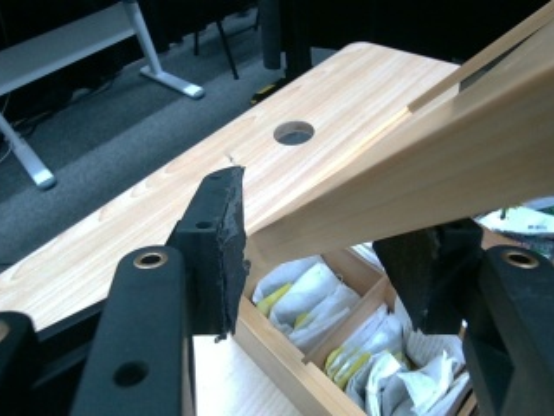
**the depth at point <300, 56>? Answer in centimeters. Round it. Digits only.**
155

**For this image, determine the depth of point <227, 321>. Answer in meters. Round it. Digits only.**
0.09

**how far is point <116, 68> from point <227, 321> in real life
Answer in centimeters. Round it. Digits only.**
234

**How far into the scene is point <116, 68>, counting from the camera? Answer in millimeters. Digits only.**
2108

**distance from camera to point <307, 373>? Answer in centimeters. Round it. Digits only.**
19

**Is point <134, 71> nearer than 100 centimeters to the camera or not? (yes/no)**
no

